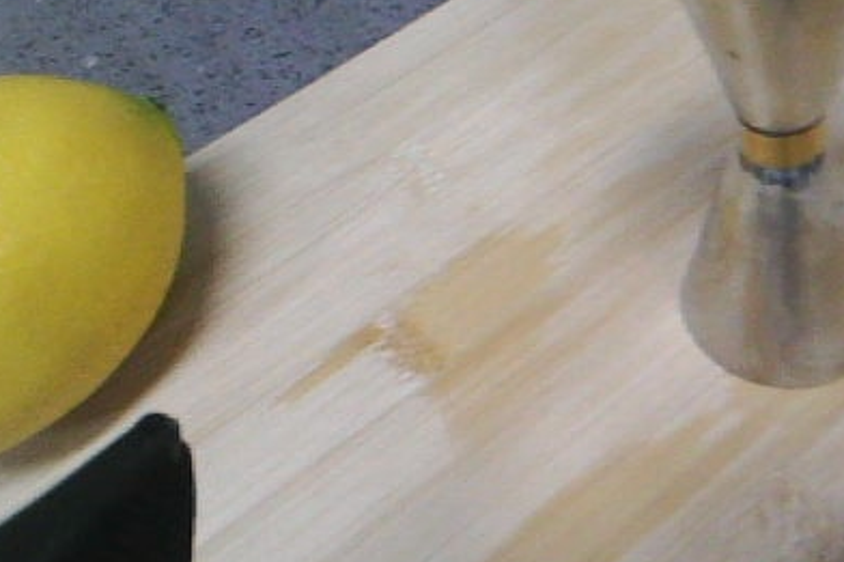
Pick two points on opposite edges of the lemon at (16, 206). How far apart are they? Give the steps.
Actual size ≈ 7.0 cm
Opposite edges: (16, 76), (16, 442)
Size in pixels = 442 - 76 = 366 px
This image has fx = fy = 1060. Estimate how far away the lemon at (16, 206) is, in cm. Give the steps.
Depth = focal length × actual size / size in pixels = 1060 × 7.0 / 366 = 20.3 cm
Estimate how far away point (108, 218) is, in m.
0.20
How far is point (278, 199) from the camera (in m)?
0.26
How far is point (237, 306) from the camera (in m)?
0.24
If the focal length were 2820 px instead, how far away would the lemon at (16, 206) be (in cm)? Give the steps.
Depth = focal length × actual size / size in pixels = 2820 × 7.0 / 366 = 53.9 cm
